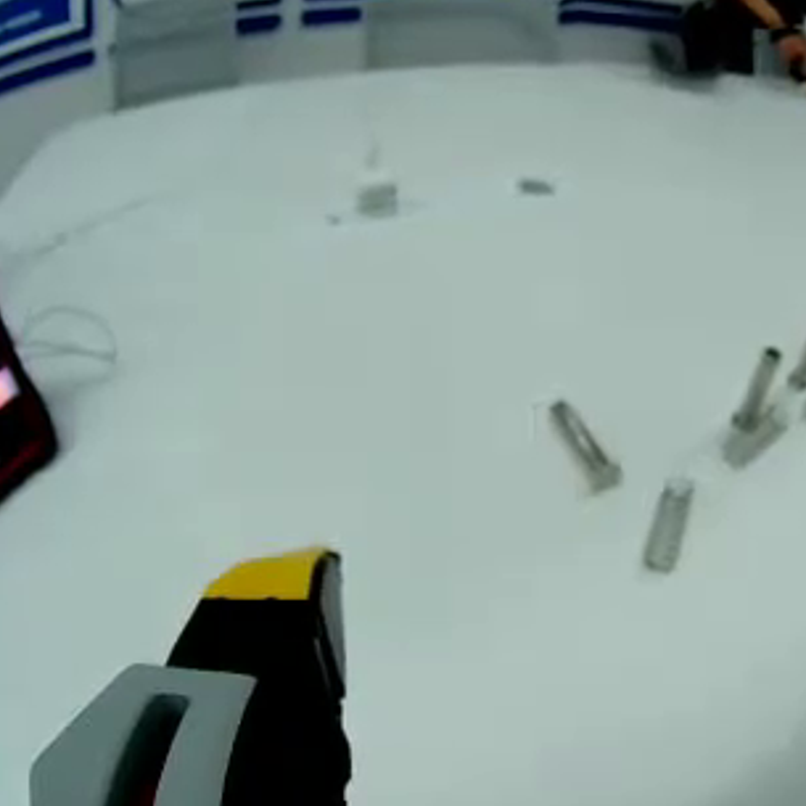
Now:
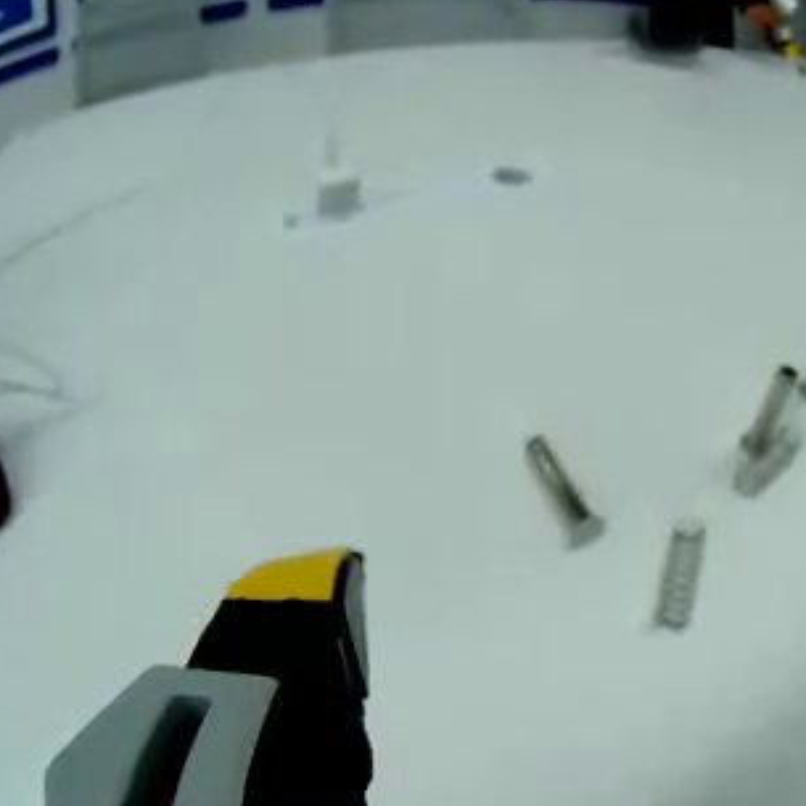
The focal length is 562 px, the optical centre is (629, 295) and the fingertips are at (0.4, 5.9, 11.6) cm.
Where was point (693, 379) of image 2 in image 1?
[693, 365]
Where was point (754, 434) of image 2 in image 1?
[743, 413]
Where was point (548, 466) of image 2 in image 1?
[571, 422]
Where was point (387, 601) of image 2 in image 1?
[396, 560]
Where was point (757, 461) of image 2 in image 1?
[745, 436]
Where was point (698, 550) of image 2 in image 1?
[686, 508]
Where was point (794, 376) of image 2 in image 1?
[778, 358]
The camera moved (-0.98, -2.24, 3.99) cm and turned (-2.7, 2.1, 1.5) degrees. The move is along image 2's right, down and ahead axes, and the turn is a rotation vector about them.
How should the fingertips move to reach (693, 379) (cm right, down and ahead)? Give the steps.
Same point in image 1: (693, 365)
Lens distortion: small
Corrected for the turn = (693, 365) rotated by (2.7, -2.1, -1.5) degrees = (673, 337)
Disparity in y = 337 - 379 = -42 px
Pixels from centre = 337 - 295 = 42 px
Depth = (focal length * move down - pixels from centre * move ahead) / disparity = (562 * (-2.24) - 42 * 3.99) / (-42) = (-1258.88 - 167.58) / (-42) = -1426.46 / (-42) = 34.0 cm
Right of the camera = (x - centre x) * depth / focal length = (693 - 629) * 34.0 / 562 = 3.9 cm
Down from the camera = (y - centre y) * depth / focal length = (379 - 295) * 34.0 / 562 = 5.1 cm
Offset = (right, down, depth) - fingertips = (3.9, 5.1, 34.0) - (0.4, 5.9, 11.6) = (3.5, -0.8, 22.4) cm
If I closed now, would that point be between the fingertips? no
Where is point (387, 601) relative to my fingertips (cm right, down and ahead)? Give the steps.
Same point in image 1: (396, 560)
Lens distortion: too large to triangulate
Depth: about 19.3 cm
Right of the camera: about -10.1 cm
Down from the camera: about 12.7 cm
Offset = (right, down, depth) - fingertips = (-10.1, 12.7, 19.3) - (0.4, 5.9, 11.6) = (-10.5, 6.8, 7.7) cm
If I closed now, would that point be between the fingertips? no
